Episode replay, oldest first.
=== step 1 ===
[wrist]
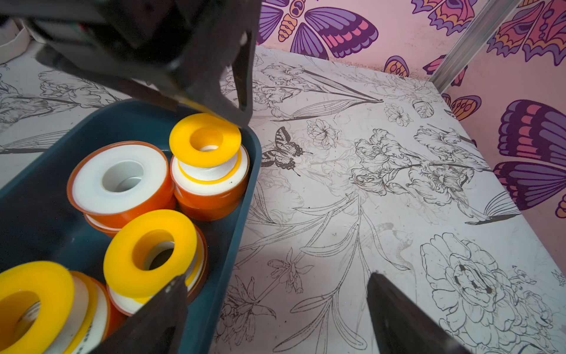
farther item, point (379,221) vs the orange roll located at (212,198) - Point (379,221)
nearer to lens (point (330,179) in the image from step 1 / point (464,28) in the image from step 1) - Point (330,179) in the image from step 1
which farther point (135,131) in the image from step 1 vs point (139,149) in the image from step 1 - Point (135,131) in the image from step 1
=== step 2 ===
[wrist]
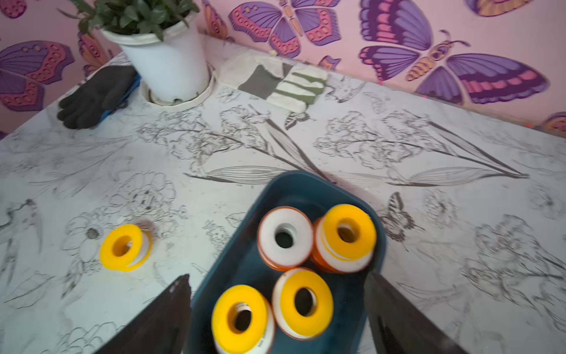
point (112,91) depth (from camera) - 43.6 cm
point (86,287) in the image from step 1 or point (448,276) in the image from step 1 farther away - Point (448,276) in the image from step 1
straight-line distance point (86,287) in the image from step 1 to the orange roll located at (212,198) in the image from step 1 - 9.9 cm
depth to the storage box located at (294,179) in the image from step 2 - 29.5 cm
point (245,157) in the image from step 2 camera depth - 38.0 cm
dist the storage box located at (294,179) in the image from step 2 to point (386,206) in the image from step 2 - 16.5 cm
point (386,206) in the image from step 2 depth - 32.8 cm
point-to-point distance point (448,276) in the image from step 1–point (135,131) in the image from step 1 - 38.3 cm
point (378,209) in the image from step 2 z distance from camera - 32.7 cm
